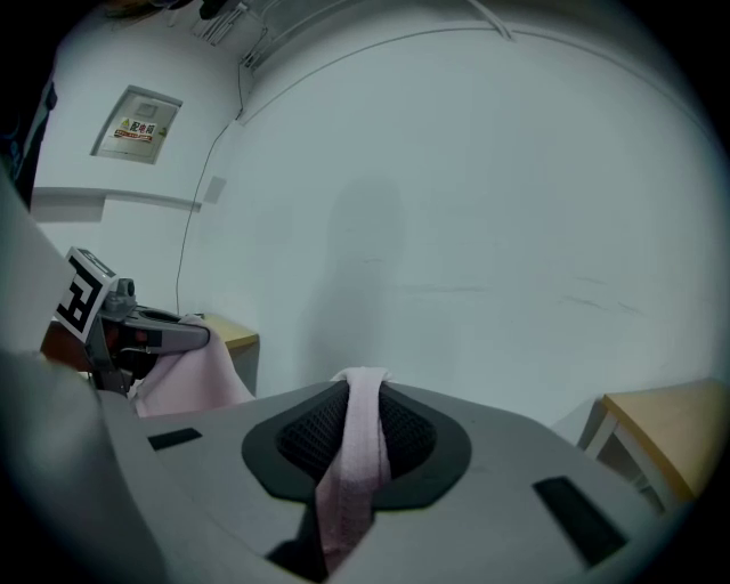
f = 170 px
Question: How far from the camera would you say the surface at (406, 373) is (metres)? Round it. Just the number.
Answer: 0.43

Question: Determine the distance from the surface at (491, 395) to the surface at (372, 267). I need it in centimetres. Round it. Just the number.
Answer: 46

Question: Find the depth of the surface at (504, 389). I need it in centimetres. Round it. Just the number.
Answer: 32

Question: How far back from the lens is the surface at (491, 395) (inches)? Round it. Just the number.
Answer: 13

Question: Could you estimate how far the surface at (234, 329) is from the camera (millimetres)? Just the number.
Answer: 756

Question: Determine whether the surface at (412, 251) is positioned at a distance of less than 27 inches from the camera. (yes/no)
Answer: yes

